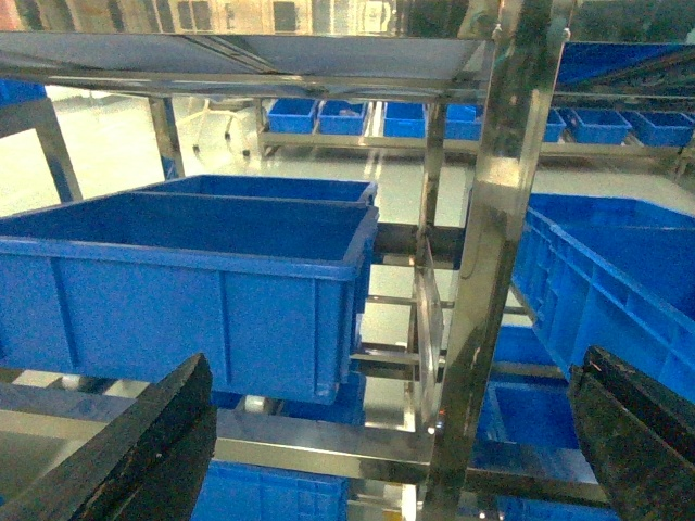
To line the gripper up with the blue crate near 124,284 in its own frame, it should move 25.4 cm to the left and 18.0 cm down.
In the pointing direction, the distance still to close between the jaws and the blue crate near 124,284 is 31.9 cm.
